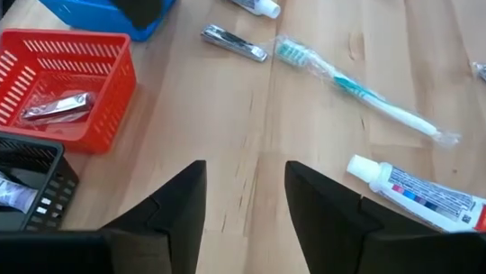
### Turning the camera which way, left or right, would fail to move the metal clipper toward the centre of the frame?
Right.

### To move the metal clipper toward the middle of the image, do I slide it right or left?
Right.

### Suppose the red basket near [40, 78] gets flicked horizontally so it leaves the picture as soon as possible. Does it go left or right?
Left.

